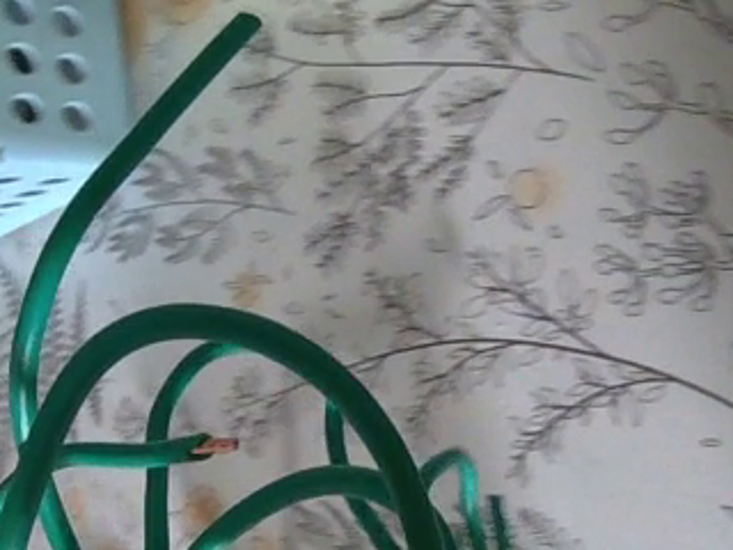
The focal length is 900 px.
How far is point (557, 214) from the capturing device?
18.8 centimetres

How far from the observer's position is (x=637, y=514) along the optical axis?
0.176m

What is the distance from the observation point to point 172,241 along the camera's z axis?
279 mm

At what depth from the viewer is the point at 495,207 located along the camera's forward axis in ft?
0.650

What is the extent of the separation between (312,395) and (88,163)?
100 millimetres

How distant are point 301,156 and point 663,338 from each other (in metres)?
0.111

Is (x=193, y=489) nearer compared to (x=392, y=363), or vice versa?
(x=392, y=363)

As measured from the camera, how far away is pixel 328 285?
23.3cm

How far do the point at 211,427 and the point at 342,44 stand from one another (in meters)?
0.117

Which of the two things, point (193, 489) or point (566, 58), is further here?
point (193, 489)

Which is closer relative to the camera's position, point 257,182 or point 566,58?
point 566,58

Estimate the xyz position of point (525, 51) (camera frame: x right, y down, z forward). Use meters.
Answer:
(0.035, -0.049, 0.192)

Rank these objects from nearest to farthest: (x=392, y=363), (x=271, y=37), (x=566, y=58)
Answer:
1. (x=566, y=58)
2. (x=392, y=363)
3. (x=271, y=37)

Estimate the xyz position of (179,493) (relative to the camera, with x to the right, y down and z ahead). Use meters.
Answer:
(-0.057, 0.067, 0.278)

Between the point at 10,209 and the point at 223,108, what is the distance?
0.289 ft

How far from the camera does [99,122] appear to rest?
0.903 ft

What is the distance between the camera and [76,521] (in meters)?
0.319

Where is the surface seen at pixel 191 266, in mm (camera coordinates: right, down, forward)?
(-52, -2, 272)

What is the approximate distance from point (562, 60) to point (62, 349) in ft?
0.703

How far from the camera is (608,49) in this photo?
17.9 centimetres

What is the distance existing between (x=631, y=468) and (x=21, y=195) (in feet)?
0.671

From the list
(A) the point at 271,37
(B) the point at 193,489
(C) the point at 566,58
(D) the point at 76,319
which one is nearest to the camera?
(C) the point at 566,58

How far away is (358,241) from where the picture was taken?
0.742ft
